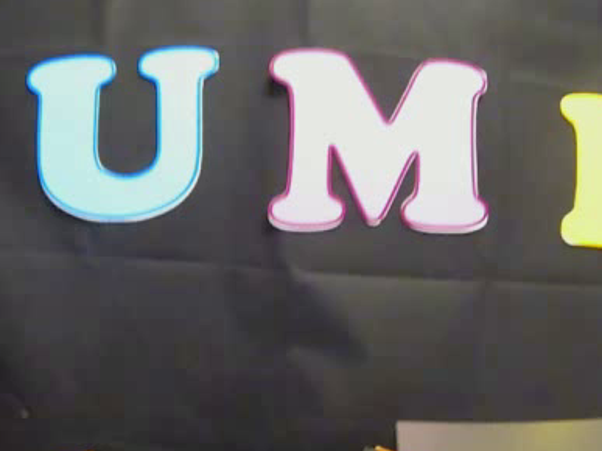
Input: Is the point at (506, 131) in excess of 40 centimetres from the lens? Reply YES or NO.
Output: YES
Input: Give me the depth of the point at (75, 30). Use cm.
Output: Approximately 75.0 centimetres.
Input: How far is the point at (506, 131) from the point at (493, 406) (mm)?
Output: Just about 524 millimetres.
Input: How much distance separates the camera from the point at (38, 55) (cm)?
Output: It's 75.0 centimetres away.
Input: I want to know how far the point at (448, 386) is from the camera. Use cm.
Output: The camera is 78.5 centimetres from the point at (448, 386).
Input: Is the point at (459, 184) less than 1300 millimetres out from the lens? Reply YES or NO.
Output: YES
